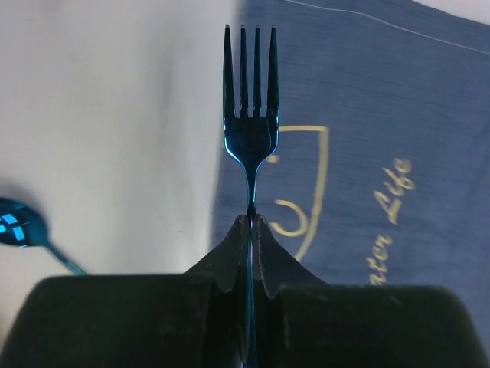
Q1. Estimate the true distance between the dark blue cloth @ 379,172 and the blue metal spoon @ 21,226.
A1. about 29.7 cm

